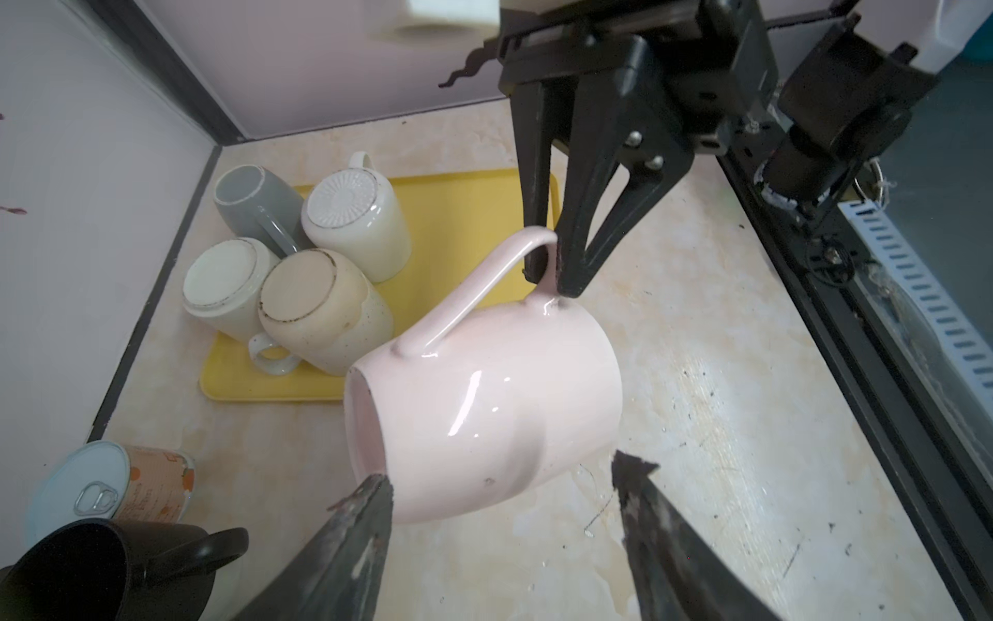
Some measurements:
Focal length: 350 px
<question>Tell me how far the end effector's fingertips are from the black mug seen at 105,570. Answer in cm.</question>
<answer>~33.0 cm.</answer>
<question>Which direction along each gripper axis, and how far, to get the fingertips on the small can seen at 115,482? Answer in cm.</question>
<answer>Left 29.7 cm / down 15.4 cm / forward 12.2 cm.</answer>
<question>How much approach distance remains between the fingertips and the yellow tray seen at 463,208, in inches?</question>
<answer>~14.6 in.</answer>
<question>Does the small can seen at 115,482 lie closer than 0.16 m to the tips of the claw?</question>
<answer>Nope.</answer>
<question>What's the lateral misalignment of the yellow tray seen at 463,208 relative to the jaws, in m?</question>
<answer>Left 0.043 m.</answer>
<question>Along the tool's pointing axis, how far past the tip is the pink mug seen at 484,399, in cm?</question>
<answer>~3.2 cm.</answer>
